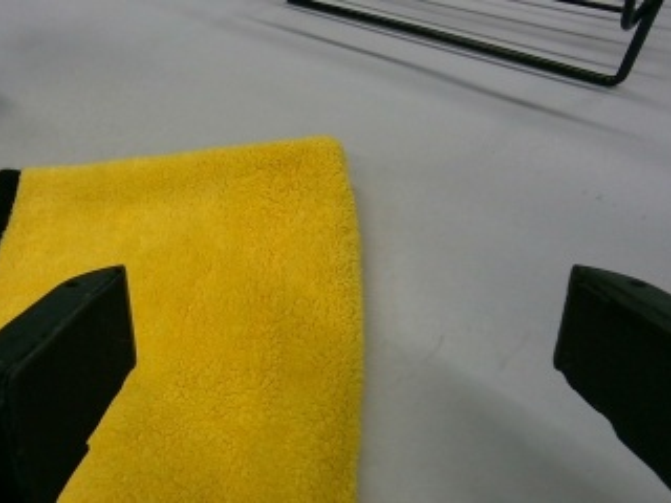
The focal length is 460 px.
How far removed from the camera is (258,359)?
0.135 meters

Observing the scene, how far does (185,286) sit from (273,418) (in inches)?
2.17

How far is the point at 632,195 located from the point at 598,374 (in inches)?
4.34

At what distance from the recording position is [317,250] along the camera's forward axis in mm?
152

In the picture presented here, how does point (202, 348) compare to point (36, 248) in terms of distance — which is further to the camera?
point (36, 248)

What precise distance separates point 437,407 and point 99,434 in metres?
0.097

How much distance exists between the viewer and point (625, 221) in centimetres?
16.3

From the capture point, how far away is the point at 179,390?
132mm

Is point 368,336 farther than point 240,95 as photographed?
No

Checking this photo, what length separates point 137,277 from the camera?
15.6 centimetres

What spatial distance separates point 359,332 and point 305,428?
0.032m

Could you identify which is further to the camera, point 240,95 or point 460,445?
point 240,95

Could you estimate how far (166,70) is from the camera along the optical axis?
262 mm

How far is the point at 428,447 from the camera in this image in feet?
0.419

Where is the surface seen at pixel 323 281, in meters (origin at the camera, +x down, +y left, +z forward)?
(0.010, 0.004, 0.145)

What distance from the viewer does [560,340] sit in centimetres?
9.3

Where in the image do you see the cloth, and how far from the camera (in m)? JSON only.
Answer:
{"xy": [204, 304], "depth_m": 0.147}

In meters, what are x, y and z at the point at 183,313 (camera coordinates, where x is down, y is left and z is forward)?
(0.020, 0.050, 0.146)
